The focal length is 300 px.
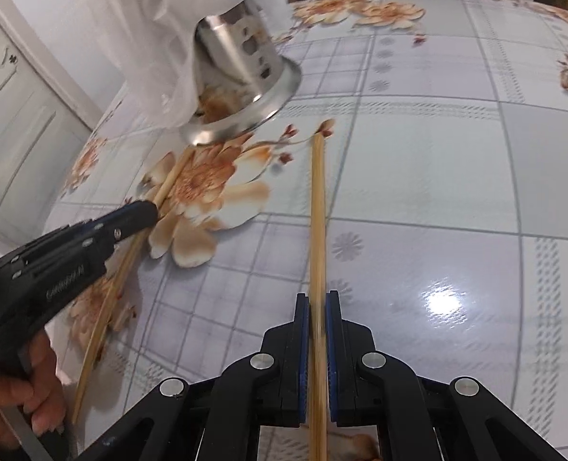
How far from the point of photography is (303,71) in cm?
22.8

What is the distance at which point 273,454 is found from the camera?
104 mm

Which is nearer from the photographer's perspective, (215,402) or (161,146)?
(215,402)

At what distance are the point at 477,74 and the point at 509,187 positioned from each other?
0.105 metres

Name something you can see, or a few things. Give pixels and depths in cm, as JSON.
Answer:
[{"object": "holder", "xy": [242, 75], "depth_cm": 18.8}]

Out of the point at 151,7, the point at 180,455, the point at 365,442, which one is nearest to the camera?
the point at 180,455

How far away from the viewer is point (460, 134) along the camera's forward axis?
14.3 cm

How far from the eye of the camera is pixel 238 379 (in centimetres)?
7.2

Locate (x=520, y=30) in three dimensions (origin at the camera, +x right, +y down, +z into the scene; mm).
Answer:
(222, -201, 166)

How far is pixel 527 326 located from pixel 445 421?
0.068 meters

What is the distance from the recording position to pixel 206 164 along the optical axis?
213 millimetres

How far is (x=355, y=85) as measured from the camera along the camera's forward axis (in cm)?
19.5

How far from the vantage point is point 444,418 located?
5.7 centimetres

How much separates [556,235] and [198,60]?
0.234 m

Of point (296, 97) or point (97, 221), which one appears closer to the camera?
point (97, 221)

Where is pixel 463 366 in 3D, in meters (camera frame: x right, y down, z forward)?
(0.070, 0.055, 0.093)

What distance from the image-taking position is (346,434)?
9.8 cm

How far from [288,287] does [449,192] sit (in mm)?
93
